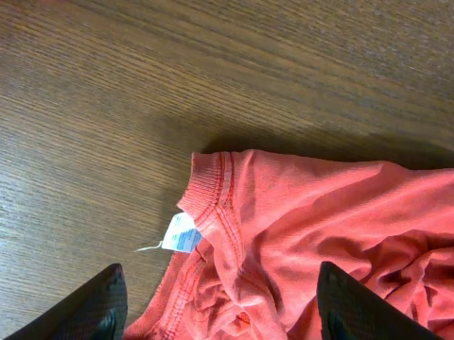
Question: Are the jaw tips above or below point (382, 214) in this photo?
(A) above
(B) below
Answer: B

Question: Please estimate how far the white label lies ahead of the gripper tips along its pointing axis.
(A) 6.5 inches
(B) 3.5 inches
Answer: B

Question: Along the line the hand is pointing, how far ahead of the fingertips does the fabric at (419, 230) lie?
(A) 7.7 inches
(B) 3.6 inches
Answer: B

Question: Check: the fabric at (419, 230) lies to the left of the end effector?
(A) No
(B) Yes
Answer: A

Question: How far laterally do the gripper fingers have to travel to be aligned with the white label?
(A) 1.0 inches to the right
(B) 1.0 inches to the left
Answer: B

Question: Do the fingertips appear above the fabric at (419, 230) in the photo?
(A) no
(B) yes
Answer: A

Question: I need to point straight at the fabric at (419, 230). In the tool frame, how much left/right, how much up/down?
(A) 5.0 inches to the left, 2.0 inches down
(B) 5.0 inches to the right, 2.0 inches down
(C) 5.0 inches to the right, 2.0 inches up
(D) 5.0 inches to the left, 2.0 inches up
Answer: B

